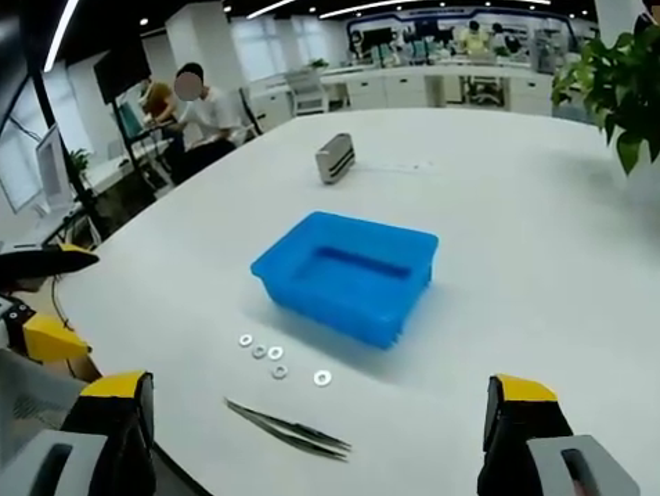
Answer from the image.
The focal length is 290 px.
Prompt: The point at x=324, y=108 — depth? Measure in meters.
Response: About 2.714 meters.

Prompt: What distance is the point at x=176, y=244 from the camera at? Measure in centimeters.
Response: That's 50.0 centimeters.

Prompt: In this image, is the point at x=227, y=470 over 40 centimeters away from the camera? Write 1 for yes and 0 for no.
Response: 0

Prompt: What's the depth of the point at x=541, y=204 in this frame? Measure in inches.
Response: Approximately 14.4 inches.

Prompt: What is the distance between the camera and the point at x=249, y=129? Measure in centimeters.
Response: I'd estimate 213.3 centimeters.

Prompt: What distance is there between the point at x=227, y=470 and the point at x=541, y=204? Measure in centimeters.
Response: My estimate is 51.7 centimeters.

